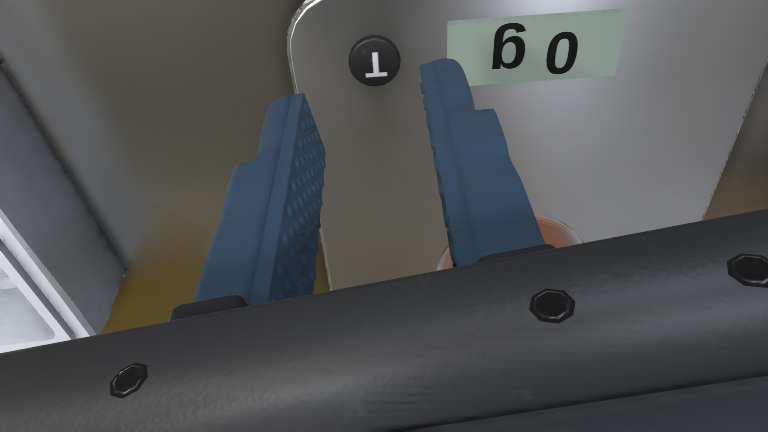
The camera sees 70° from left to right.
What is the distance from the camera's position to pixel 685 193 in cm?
23.2

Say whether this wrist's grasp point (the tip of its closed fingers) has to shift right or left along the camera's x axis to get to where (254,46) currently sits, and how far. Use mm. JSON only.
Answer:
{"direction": "left", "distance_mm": 44}

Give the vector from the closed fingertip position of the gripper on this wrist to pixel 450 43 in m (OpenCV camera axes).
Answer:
(0.026, -0.030, 0.036)

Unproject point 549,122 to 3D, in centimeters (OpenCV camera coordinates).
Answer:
(6.3, -3.5, 20.8)

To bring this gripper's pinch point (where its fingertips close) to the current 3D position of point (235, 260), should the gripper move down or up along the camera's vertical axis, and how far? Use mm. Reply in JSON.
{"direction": "down", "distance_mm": 37}

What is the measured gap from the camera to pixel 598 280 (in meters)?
0.061

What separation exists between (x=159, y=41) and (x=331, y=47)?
0.066 meters

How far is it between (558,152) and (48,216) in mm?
204

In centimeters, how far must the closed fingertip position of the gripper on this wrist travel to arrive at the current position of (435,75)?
2.4

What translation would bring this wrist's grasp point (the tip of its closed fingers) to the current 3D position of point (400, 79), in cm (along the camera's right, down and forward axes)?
(1.0, -1.9, 4.4)

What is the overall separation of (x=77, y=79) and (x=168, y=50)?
3.9 cm

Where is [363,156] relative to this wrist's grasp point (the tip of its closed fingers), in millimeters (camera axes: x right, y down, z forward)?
(-4, 6, 65)

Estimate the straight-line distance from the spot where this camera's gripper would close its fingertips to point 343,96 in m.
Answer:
0.051

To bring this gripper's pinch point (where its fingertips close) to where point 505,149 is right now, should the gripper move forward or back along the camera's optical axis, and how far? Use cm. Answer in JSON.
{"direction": "back", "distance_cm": 4.5}

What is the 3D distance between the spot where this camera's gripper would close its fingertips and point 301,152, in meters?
0.029

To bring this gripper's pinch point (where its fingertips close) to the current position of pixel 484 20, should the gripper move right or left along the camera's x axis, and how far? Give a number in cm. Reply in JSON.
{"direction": "right", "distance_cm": 3.7}

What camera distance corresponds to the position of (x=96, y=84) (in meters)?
0.211

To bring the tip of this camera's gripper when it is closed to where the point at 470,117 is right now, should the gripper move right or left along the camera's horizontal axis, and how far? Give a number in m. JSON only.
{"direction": "right", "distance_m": 0.022}

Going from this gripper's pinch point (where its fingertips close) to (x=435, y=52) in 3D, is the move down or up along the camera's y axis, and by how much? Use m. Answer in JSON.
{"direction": "up", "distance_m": 0.027}

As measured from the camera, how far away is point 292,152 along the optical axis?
12.3 centimetres
